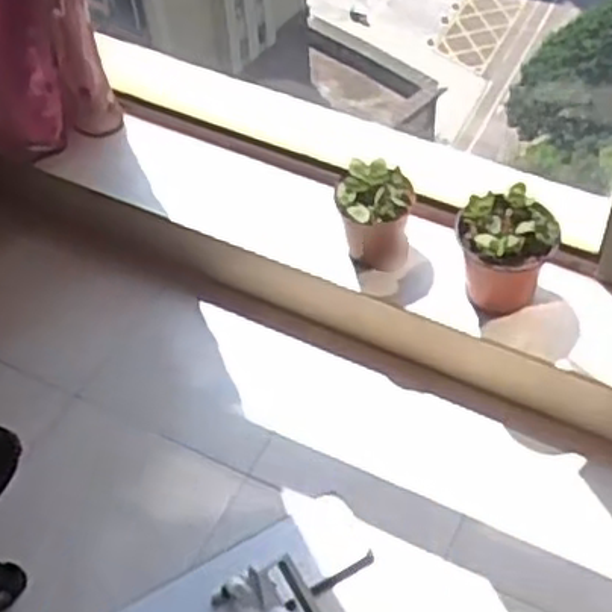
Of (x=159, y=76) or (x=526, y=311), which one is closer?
(x=526, y=311)

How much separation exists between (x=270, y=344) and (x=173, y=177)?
311mm

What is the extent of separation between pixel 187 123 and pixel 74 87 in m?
0.19

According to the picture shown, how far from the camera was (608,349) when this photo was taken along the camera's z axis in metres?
1.33

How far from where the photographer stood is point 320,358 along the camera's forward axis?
1511 mm

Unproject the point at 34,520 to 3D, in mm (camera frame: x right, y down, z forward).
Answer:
(-360, 282, 1351)

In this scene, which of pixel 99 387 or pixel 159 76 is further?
pixel 159 76

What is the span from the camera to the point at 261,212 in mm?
1532

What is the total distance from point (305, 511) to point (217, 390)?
231 mm

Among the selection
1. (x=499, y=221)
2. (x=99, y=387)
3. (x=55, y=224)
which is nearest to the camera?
(x=499, y=221)

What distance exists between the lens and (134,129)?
5.305 feet

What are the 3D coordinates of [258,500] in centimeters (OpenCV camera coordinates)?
(-6.4, 26.6, 137.0)

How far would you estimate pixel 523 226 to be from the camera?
1310mm

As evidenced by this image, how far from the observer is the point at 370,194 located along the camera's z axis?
1390 millimetres

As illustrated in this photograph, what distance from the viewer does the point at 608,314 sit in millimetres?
1372

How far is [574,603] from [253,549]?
0.43 meters

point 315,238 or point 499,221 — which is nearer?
point 499,221

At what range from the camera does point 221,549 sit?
1.33m

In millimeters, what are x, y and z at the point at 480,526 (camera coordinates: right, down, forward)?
(241, 301, 1346)

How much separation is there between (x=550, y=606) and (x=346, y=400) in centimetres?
40.3

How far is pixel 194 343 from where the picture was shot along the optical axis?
4.905 ft

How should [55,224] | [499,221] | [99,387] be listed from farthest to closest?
1. [55,224]
2. [99,387]
3. [499,221]

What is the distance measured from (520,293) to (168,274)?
569 mm
